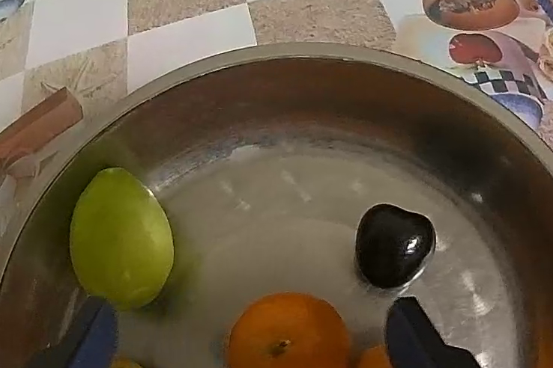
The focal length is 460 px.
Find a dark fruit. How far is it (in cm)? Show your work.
Position in the image: (393, 239)
Edges: (379, 287), (404, 209)
Span in pixels = √((404 − 379)² + (287 − 209)²) = 82 px
Real span ≈ 2.8 cm
Distance from the camera = focal length × real span ÷ span in pixels = 460 × 2.8 ÷ 82 = 15.7 cm
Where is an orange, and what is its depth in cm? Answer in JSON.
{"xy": [289, 344], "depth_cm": 12.9}
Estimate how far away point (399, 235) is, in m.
0.146
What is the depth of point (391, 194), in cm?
17.2
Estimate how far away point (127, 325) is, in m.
0.174
